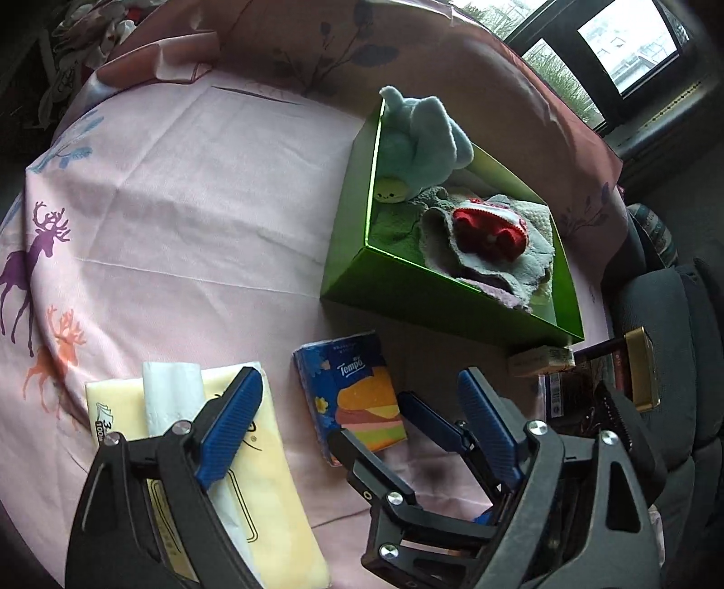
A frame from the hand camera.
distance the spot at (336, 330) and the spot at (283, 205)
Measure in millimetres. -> 105 mm
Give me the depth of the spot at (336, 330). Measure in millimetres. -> 189 mm
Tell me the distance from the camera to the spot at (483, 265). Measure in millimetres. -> 197 mm
